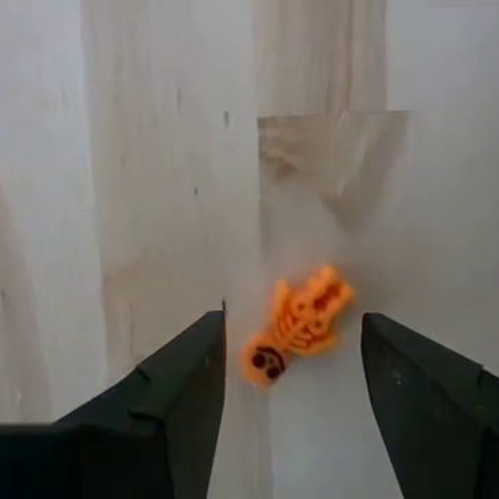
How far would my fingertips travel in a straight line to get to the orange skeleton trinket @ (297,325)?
3 millimeters.
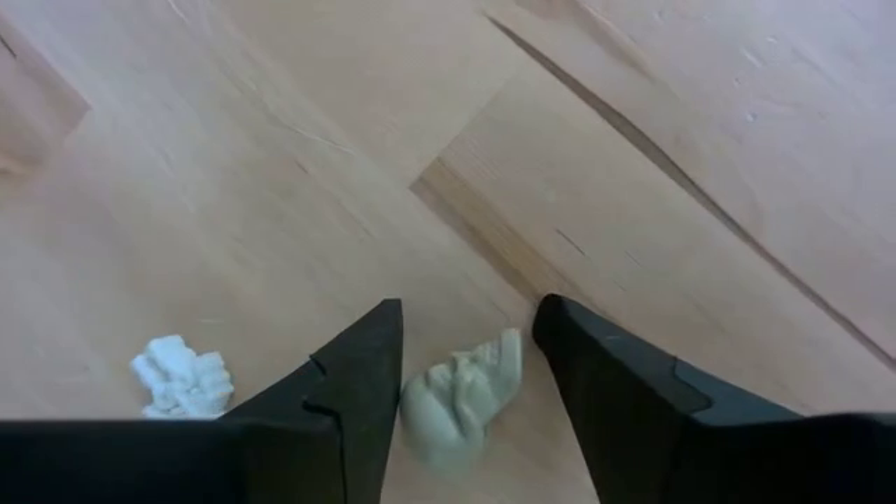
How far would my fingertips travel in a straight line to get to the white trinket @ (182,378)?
73 millimeters.
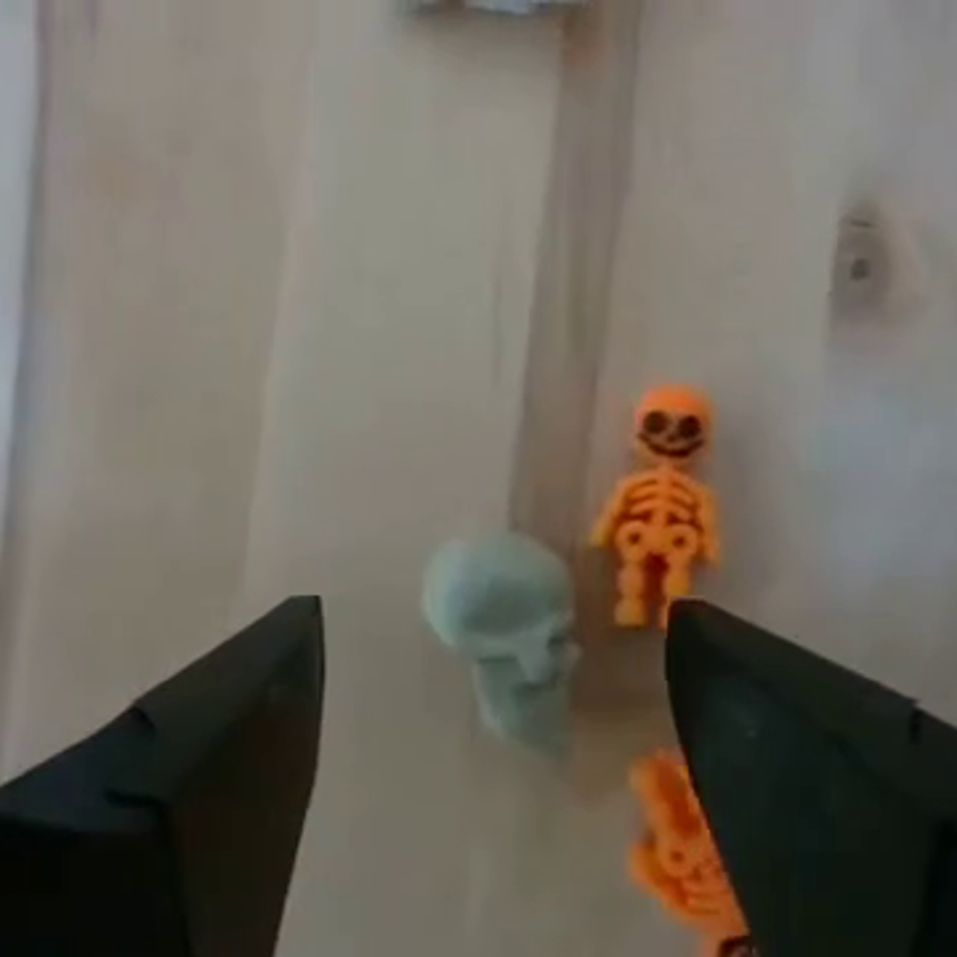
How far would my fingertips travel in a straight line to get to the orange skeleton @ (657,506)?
31 millimeters.
